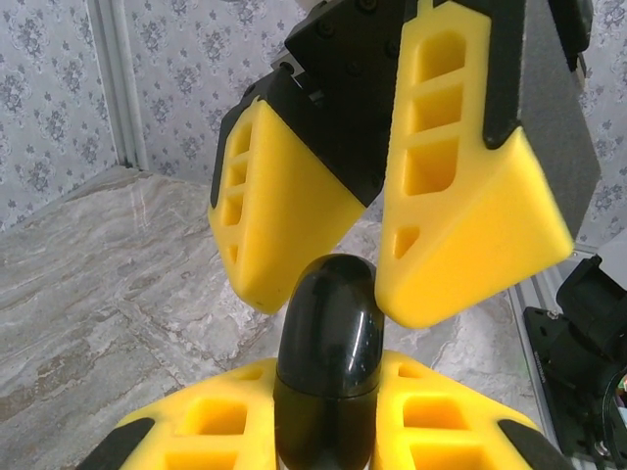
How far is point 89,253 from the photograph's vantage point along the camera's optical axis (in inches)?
20.61

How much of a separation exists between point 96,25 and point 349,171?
718 mm

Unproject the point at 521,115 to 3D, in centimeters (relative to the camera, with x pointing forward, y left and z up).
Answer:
(6.1, -3.3, 1.9)

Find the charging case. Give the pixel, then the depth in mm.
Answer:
(329, 357), 67 mm

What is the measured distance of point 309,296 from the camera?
0.07 meters

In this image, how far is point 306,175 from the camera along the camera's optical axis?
5.05 inches

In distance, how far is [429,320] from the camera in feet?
0.26

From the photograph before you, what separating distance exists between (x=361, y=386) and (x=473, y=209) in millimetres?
36

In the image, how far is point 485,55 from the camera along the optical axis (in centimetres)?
6.8

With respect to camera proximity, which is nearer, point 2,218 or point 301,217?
point 301,217

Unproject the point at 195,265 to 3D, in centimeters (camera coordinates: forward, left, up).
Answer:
(52.7, 16.8, -4.1)

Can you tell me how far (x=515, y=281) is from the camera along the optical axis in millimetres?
78

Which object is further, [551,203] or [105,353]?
[105,353]

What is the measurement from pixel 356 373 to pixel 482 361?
44.0 centimetres

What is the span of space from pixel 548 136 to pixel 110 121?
825mm

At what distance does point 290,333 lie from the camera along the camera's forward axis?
0.07 m

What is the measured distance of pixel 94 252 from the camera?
526mm

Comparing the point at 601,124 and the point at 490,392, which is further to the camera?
the point at 601,124
